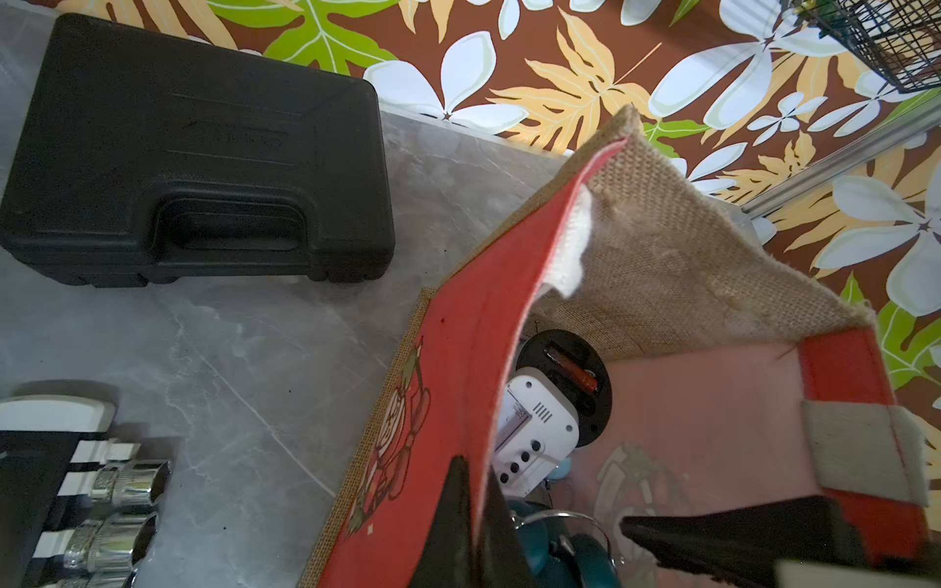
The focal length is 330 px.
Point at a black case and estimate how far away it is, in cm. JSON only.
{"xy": [201, 160], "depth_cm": 24.0}
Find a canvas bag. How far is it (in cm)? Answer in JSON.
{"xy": [681, 288], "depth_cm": 18.2}
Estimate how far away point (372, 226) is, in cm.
27.8
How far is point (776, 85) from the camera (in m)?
0.475
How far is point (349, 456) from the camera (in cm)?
26.9
